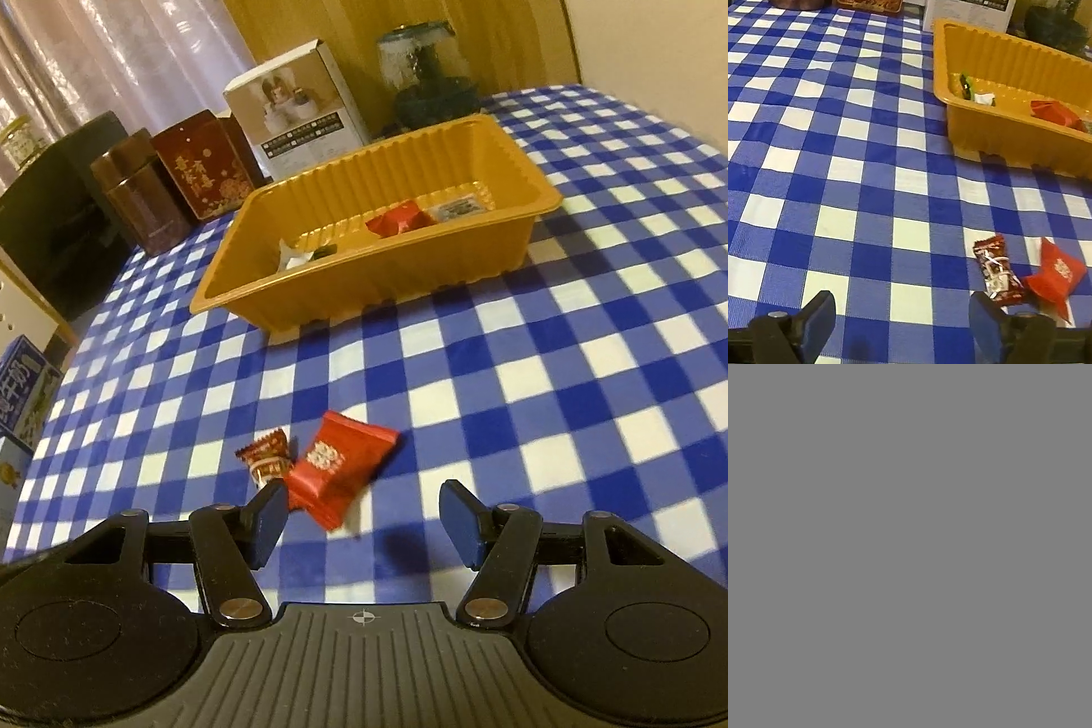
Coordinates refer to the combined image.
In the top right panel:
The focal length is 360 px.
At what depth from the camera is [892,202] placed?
0.279m

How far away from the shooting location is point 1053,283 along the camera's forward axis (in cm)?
22.6

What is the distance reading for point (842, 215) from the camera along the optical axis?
0.260 metres

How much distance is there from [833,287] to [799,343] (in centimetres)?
13.1

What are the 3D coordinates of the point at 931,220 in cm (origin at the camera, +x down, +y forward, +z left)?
(2.9, 27.7, -1.6)

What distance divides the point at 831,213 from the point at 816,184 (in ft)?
0.103

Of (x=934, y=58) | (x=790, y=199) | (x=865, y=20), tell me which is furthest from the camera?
(x=865, y=20)

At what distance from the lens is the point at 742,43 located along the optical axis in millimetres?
413

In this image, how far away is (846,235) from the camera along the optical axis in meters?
0.248

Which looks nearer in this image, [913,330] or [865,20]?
[913,330]

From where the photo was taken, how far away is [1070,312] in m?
0.238

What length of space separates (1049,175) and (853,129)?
0.648ft

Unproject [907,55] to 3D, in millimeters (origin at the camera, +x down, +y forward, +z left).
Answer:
(-169, 465, 2)

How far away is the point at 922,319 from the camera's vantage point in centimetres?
21.5

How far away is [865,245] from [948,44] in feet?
0.982

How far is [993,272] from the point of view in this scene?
0.239 m

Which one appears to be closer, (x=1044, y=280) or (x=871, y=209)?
(x=1044, y=280)

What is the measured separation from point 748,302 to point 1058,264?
209 mm

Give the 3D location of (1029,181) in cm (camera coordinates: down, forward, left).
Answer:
(-0.2, 33.5, -11.4)

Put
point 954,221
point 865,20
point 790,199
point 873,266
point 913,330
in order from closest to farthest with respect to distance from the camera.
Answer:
point 913,330, point 873,266, point 790,199, point 954,221, point 865,20

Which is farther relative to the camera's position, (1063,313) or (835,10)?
(835,10)

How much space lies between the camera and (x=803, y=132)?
31.3 cm

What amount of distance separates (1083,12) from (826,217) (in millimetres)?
558
